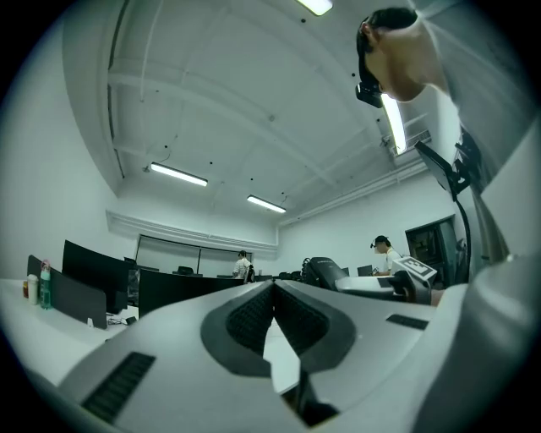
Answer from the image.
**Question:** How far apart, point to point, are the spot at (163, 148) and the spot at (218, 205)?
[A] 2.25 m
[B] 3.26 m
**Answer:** [A]

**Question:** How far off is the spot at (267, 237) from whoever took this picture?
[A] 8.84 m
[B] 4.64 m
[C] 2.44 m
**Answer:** [B]

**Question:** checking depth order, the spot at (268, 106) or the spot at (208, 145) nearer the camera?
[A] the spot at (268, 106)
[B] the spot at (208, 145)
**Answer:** [A]

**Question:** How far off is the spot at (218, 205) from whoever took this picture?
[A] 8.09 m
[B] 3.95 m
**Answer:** [B]

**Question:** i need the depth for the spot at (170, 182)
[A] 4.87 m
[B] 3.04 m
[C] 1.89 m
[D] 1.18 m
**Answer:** [B]

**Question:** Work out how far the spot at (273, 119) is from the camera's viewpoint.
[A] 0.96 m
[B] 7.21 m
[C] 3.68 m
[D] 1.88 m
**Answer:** [D]

